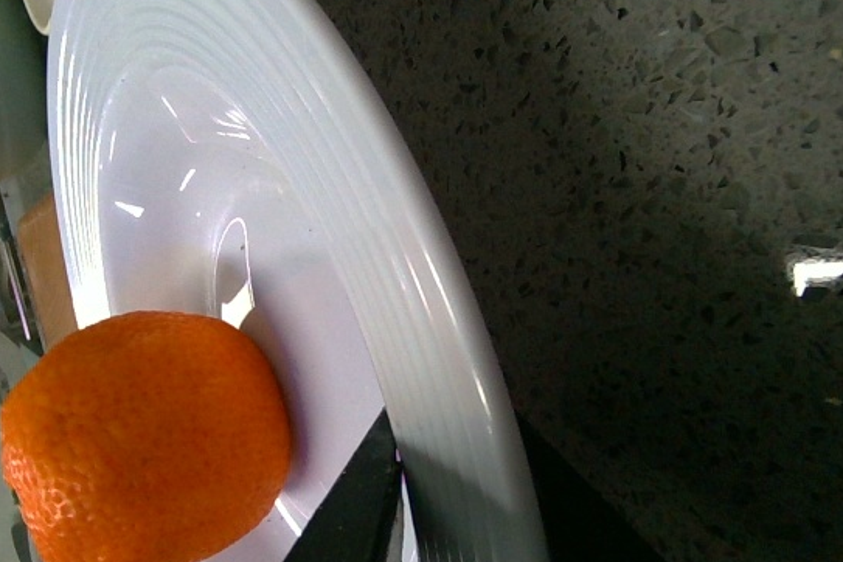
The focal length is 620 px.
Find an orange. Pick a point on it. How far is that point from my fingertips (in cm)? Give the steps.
Where the fingertips would meet: pixel (433, 421), depth ≈ 10.0 cm
Orange: pixel (146, 429), depth ≈ 13.8 cm
Forward = object depth − fingertip depth = 13.8 − 10.0 = 3.8 cm
Right of the fingertips ≈ -6.1 cm
Down from the fingertips ≈ 1.1 cm
Distance = √(forward² + right² + down²) = √(3.8² + (-6.1)² + 1.1²) = 7.3 cm
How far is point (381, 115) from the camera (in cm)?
6.7
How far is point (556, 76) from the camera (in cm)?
9.2
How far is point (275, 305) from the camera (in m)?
0.161
